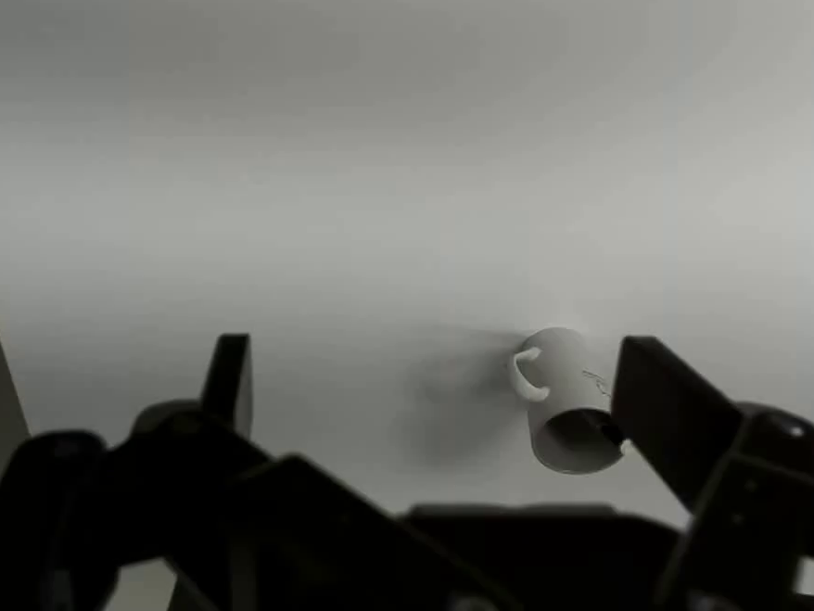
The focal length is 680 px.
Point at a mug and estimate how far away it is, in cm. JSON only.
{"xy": [556, 373], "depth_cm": 64.0}
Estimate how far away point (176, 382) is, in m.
0.811
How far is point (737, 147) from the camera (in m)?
0.579
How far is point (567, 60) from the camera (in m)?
0.555
